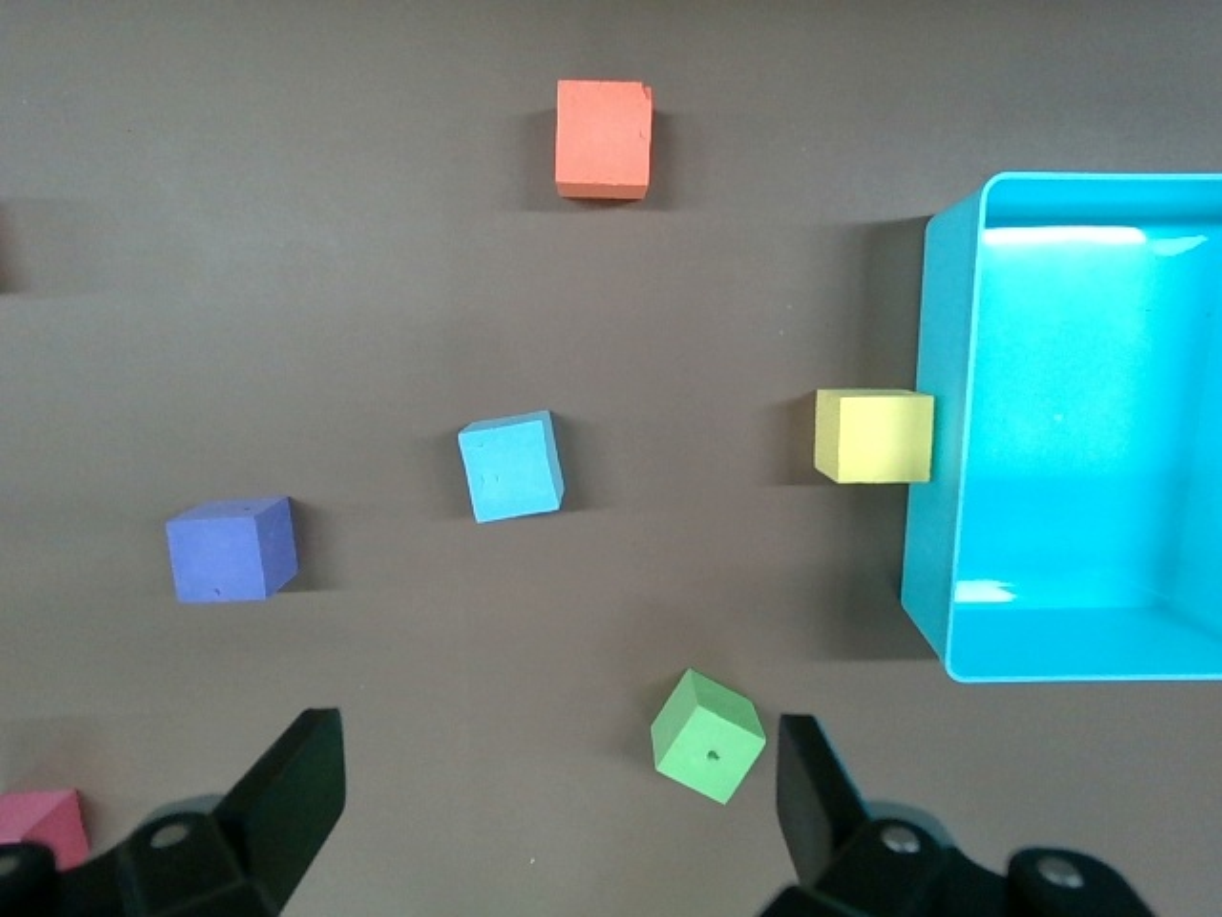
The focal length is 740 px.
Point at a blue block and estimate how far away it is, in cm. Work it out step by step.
Pixel: (231, 545)
Opposite edges: (228, 500), (236, 601)
Apparent size = sqrt((236 - 228)^2 + (601 - 500)^2) = 101 px
Physical size: about 7.3 cm
Depth = focal length * physical size / apparent size = 740 * 7.3 / 101 = 53.5 cm
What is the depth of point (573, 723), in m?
0.59
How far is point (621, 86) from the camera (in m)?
0.45
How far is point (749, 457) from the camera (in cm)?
55.7
